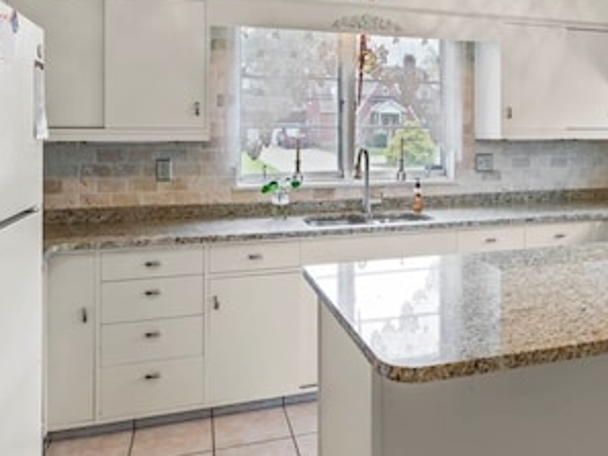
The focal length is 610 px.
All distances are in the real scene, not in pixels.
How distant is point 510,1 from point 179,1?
191 centimetres

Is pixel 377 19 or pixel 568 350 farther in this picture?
pixel 377 19

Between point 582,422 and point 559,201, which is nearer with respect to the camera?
point 582,422

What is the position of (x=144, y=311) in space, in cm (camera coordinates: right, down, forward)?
(-70, 37, 307)

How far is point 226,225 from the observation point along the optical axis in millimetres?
3296

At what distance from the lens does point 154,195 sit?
353cm

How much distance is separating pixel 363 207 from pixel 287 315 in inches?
34.6

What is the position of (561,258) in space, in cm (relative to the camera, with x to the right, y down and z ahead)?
(89, 11, 201)

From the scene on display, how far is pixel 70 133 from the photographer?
3169 millimetres

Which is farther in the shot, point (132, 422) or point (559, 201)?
point (559, 201)

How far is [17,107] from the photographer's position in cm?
155

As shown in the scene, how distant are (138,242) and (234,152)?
0.88m

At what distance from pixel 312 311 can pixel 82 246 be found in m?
1.09

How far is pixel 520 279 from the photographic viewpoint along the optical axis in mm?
1790

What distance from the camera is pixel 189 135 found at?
129 inches

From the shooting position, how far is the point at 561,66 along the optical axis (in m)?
3.61

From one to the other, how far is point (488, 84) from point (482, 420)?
2.69 meters

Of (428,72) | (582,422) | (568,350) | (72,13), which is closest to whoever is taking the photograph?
(568,350)

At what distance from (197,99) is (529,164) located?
2.22m

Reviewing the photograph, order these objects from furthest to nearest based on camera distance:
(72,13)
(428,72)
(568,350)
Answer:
(428,72)
(72,13)
(568,350)

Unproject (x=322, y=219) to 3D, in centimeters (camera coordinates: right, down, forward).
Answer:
(12, -6, 350)

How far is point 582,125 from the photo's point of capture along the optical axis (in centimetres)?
370

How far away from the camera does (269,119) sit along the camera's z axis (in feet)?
12.0
